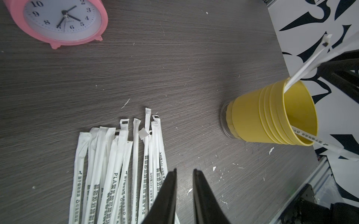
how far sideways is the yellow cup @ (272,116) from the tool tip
15.4 centimeters right
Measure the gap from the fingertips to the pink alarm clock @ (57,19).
around 25.2 centimeters
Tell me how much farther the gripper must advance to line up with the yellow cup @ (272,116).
around 12.5 centimeters
